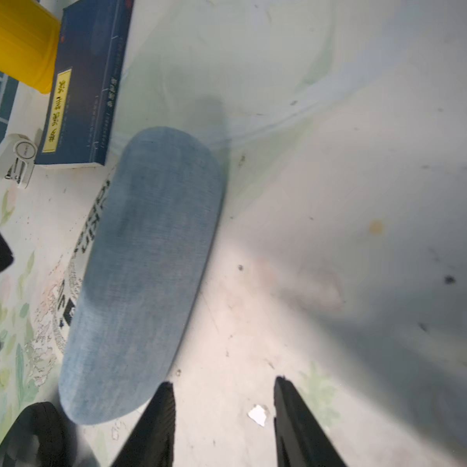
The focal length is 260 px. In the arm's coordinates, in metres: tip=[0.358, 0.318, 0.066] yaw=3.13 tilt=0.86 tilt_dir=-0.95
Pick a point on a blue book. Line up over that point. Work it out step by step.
Blue book: at (88, 80)
Going straight down, the gripper lands at: (281, 362)
Offset right in the picture ~ -0.198 m
Offset up in the picture ~ 0.240 m
Picture right, in the arm's axes = (cos(yaw), sin(yaw)) = (cos(3.13), sin(3.13)) = (-1.000, 0.012)
Picture up, in the arm's axes = (-sin(yaw), cos(yaw)) = (-0.012, -1.000)
Move = offset right * picture right + offset up * picture up = -0.198 * (-1.000, 0.012) + 0.240 * (-0.012, -1.000) = (0.195, -0.242) m
Target = tip + move = (0.358, 0.318) + (0.195, -0.242) = (0.553, 0.076) m
Distance to move = sqrt(0.195**2 + (-0.242)**2) = 0.311 m
Lined up to begin with (within 0.02 m)? 0.311 >= 0.02, so no
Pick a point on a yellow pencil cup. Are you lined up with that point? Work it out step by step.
Yellow pencil cup: at (0, 35)
Going straight down, the gripper lands at: (281, 362)
Offset right in the picture ~ -0.286 m
Offset up in the picture ~ 0.294 m
Picture right, in the arm's axes = (cos(yaw), sin(yaw)) = (cos(3.13), sin(3.13)) = (-1.000, 0.012)
Picture up, in the arm's axes = (-sin(yaw), cos(yaw)) = (-0.012, -1.000)
Move = offset right * picture right + offset up * picture up = -0.286 * (-1.000, 0.012) + 0.294 * (-0.012, -1.000) = (0.282, -0.297) m
Target = tip + move = (0.358, 0.318) + (0.282, -0.297) = (0.640, 0.021) m
Distance to move = sqrt(0.282**2 + (-0.297)**2) = 0.410 m
Lined up (within 0.02 m)? 0.410 >= 0.02, so no
